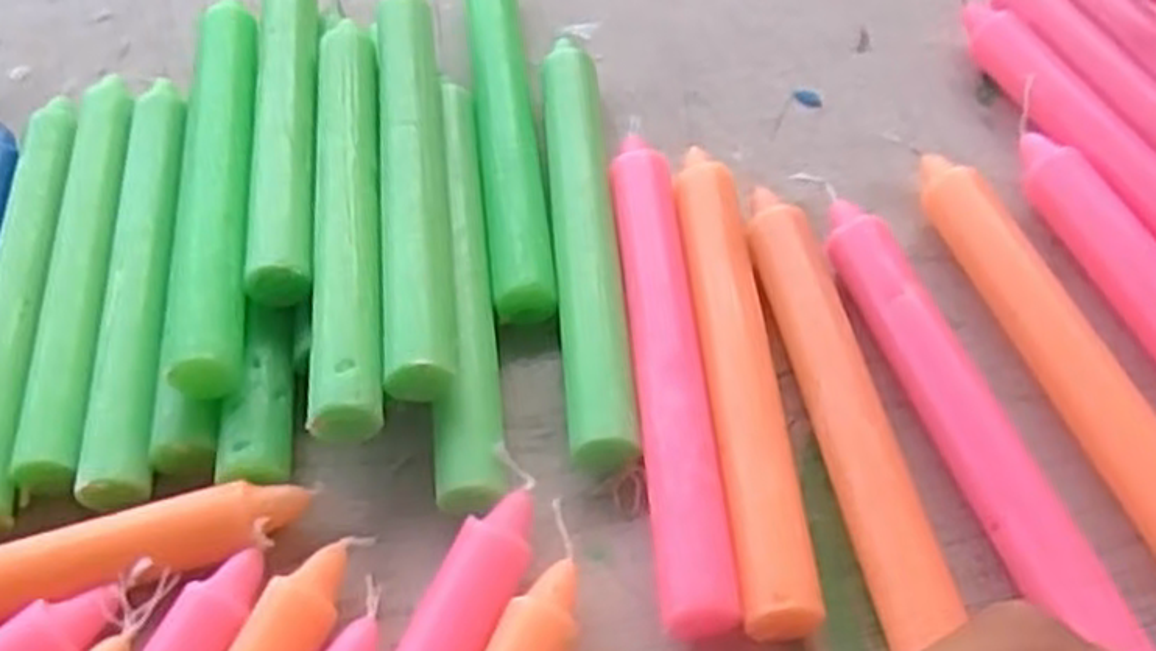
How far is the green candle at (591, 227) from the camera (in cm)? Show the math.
Edge pixels: (575, 43), (605, 471)
Physical size: about 13.4 cm
Size in the image = sqrt((605 - 575)^2 + (471 - 43)^2) = 429 px
Focal length: about 1120 px
Depth = focal length * physical size / size in the image = 1120 * 13.4 / 429 = 35.0 cm
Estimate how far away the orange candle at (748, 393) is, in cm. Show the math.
Edge pixels: (710, 157), (788, 639)
Physical size: about 13.7 cm
Size in the image = sqrt((788 - 710)^2 + (639 - 157)^2) = 488 px
Depth = focal length * physical size / size in the image = 1120 * 13.7 / 488 = 31.4 cm
